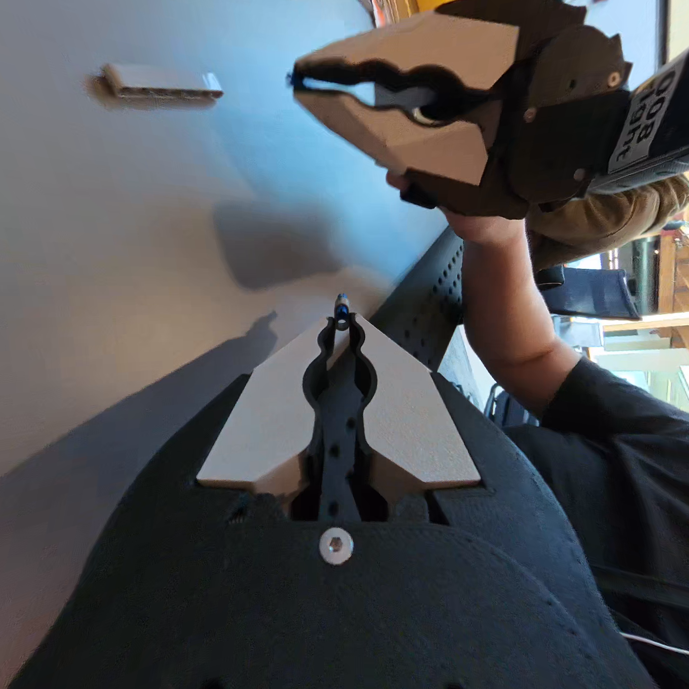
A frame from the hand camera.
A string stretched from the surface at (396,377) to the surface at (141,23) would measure 0.191 m.
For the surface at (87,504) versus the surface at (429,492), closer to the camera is the surface at (429,492).
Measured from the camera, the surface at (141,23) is 0.129 m away.
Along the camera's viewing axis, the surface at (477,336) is 0.354 m out.
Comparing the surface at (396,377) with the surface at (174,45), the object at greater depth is the surface at (174,45).
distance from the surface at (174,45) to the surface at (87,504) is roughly 0.204 m
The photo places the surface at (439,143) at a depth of 0.143 m.
